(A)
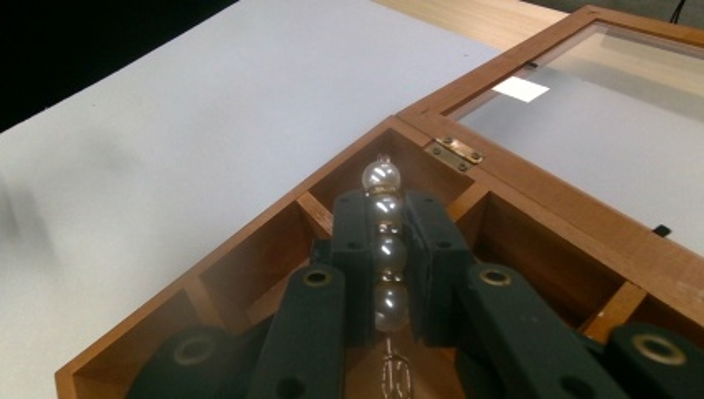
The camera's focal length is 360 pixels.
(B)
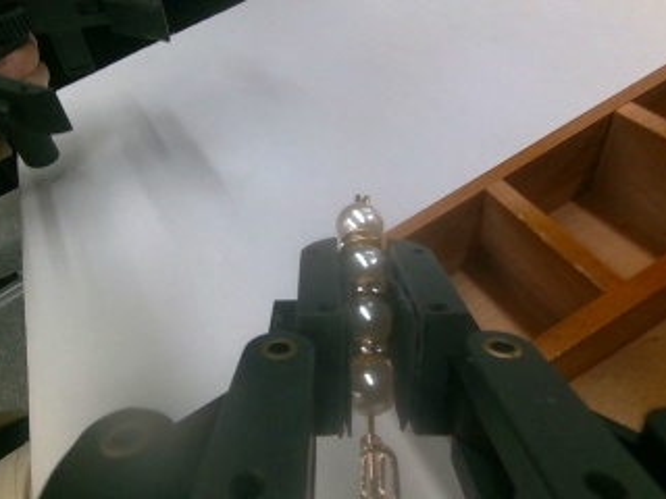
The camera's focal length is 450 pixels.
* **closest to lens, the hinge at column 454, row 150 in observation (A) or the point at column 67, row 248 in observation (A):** the hinge at column 454, row 150 in observation (A)
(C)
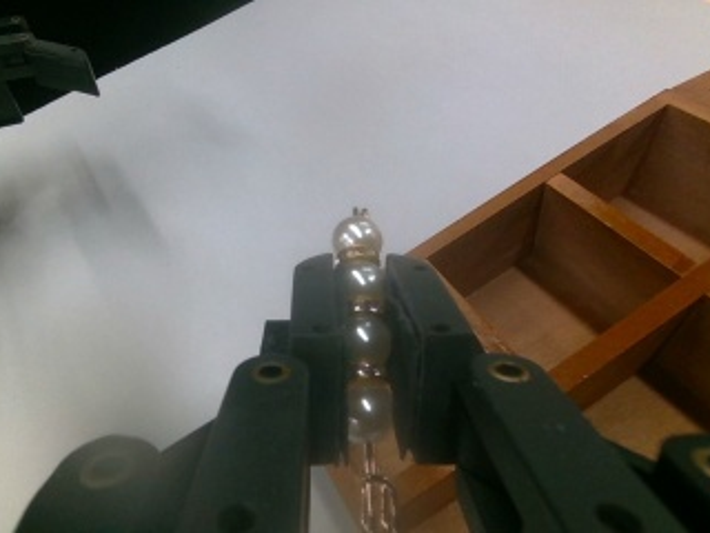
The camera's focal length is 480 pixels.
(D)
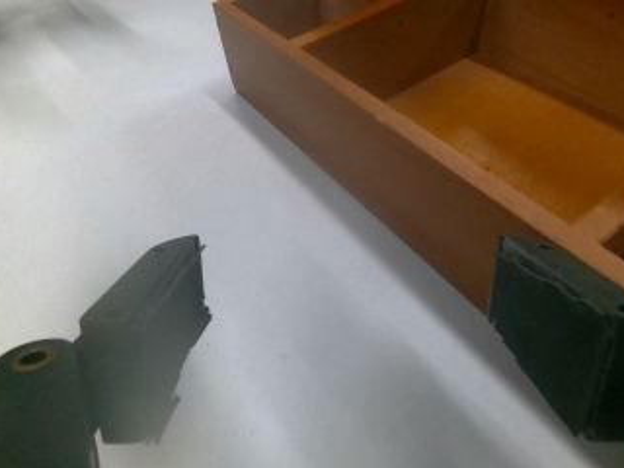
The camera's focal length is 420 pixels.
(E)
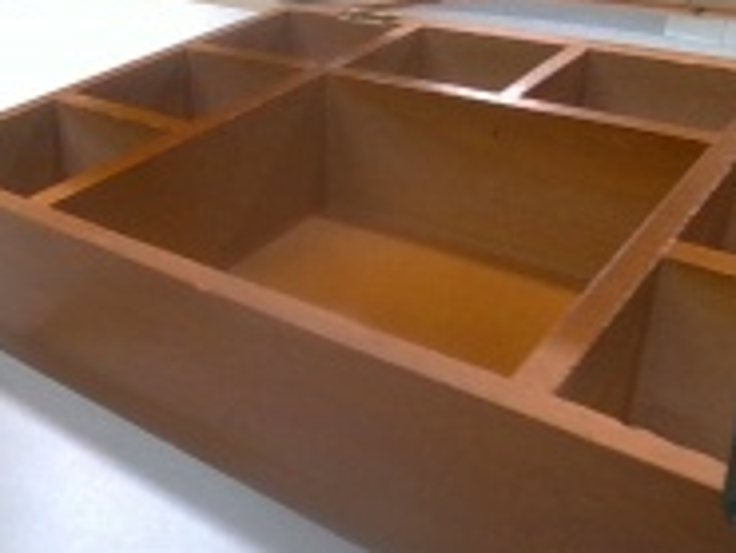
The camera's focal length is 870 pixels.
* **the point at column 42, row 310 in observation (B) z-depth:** 0.253 m
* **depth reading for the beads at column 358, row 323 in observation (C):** 0.091 m
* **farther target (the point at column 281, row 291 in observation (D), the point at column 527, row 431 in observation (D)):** the point at column 281, row 291 in observation (D)
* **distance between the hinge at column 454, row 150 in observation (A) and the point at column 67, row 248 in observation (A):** 0.278 m
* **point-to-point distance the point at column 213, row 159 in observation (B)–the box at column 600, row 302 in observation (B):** 0.241 m
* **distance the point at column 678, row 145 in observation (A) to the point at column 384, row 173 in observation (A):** 0.204 m
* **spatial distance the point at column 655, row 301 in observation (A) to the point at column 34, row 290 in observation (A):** 0.342 m
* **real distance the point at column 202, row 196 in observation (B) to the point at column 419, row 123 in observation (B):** 0.141 m
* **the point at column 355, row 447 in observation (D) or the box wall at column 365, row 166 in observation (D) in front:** the point at column 355, row 447 in observation (D)
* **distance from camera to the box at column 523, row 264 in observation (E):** 0.273 m
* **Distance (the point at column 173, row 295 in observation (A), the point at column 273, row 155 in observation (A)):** 0.137 m
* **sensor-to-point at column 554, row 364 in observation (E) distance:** 0.148 m
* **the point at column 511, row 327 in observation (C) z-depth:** 0.208 m
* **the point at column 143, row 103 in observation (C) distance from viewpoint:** 0.370 m
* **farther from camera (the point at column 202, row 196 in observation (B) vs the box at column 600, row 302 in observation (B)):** the point at column 202, row 196 in observation (B)
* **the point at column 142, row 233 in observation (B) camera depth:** 0.273 m
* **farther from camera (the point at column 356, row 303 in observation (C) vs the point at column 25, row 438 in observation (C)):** the point at column 25, row 438 in observation (C)
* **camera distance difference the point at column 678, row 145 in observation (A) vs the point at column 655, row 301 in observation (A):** 0.083 m
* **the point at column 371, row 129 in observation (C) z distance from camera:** 0.301 m
